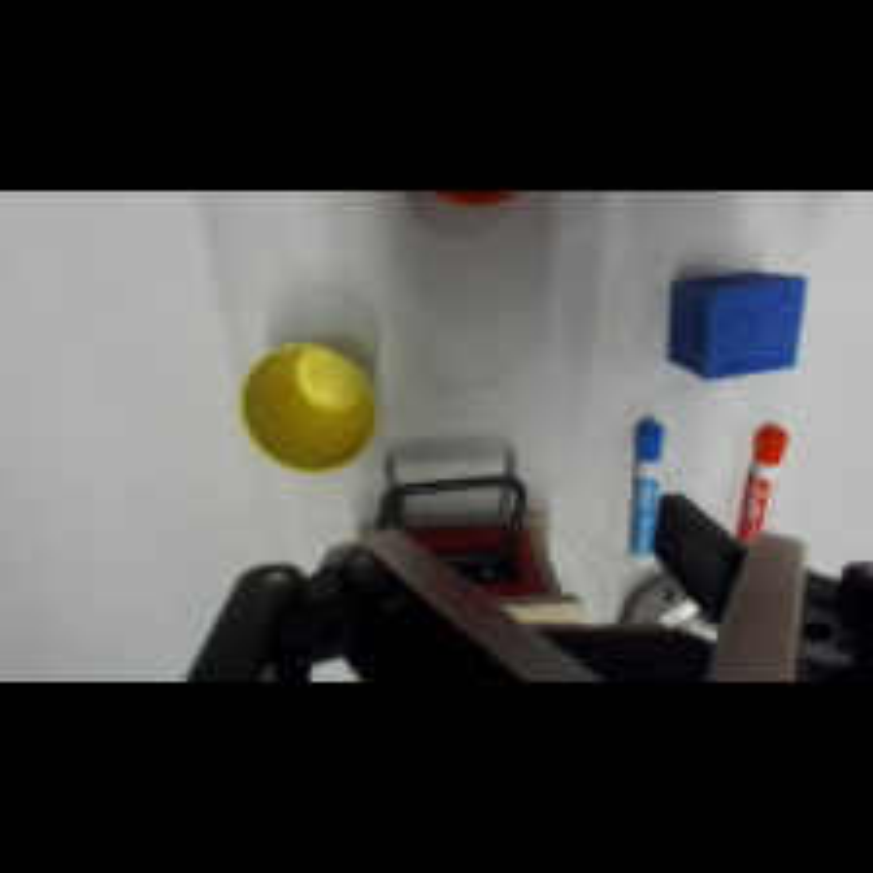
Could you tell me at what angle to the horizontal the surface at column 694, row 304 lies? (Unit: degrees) 89
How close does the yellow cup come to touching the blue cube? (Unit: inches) 7.7
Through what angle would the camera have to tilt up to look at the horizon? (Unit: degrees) 70
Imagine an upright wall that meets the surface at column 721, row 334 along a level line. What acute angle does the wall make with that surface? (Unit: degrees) 83
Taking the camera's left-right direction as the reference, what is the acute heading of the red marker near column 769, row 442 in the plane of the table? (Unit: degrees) 88
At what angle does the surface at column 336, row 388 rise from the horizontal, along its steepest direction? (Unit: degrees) 5
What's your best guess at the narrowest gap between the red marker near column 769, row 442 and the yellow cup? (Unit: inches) 10.9
